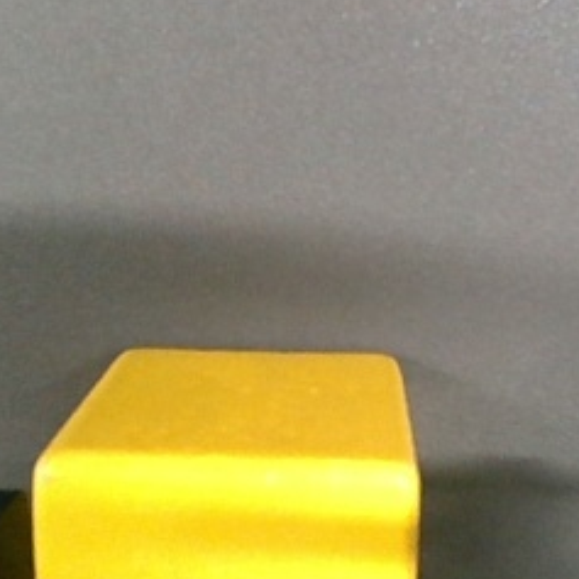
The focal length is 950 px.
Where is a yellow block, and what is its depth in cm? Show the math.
Pixel: (228, 497)
Opposite edges: (37, 560), (414, 560)
Apparent size = 414 - 37 = 377 px
True size ~ 4.7 cm
Distance = focal length * true size / apparent size = 950 * 4.7 / 377 = 11.8 cm
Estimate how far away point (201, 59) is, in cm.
16.8
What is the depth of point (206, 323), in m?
0.172
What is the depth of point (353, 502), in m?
0.117
